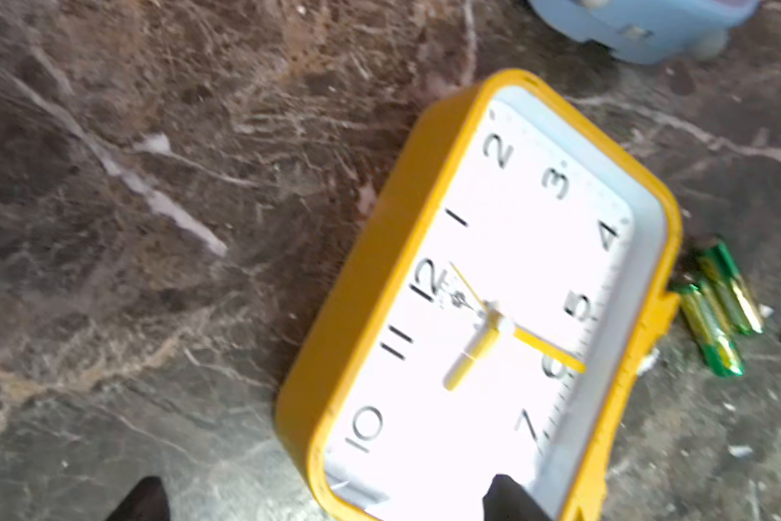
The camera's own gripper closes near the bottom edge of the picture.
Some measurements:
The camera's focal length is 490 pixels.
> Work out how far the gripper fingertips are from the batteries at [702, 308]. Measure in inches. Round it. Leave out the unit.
9
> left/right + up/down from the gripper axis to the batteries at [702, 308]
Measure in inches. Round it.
7 right, 2 down
